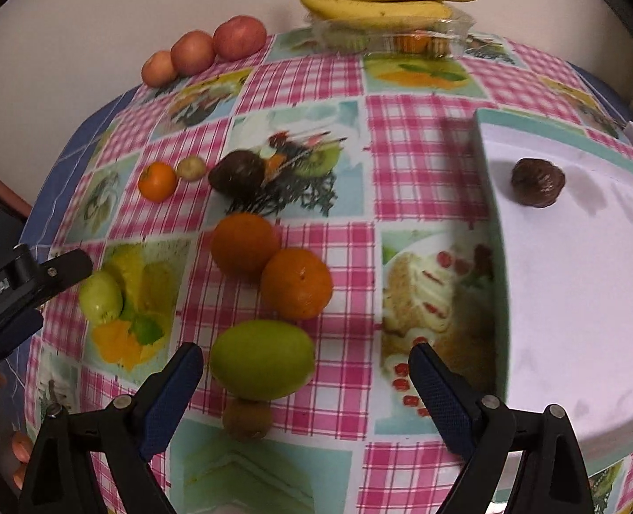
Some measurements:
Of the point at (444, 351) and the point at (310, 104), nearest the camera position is the point at (444, 351).
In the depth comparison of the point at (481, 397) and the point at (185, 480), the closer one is the point at (481, 397).
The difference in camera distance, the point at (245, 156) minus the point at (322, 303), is 1.5 inches.
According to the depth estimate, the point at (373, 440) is 4.5 inches from the camera.
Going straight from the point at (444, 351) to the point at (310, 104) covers 8.5 inches.
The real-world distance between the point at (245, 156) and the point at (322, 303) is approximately 4.4 inches.
